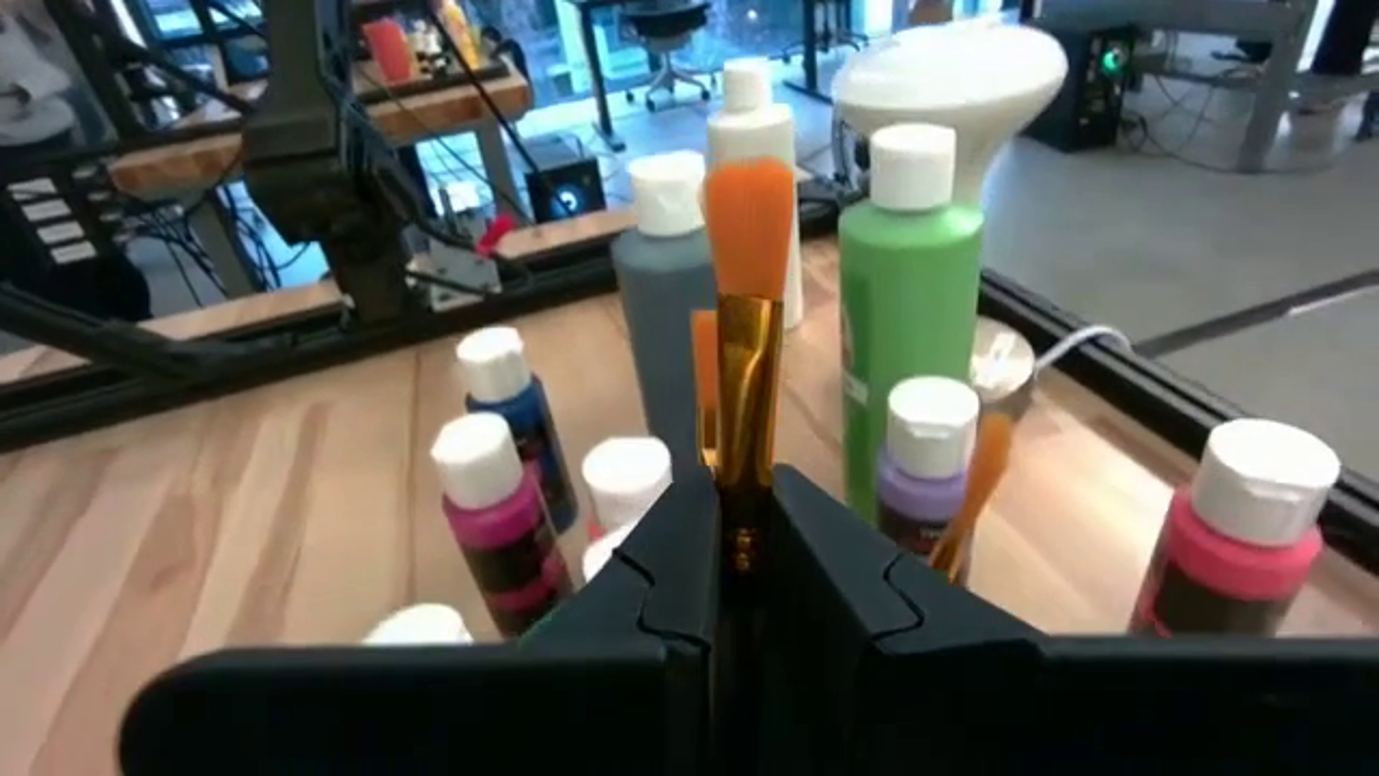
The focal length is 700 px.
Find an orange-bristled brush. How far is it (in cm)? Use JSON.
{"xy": [748, 186], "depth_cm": 8.7}
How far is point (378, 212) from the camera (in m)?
0.466
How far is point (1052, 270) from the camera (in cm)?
214.6
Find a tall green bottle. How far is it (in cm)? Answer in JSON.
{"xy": [908, 233], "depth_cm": 23.0}
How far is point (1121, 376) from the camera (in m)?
0.343
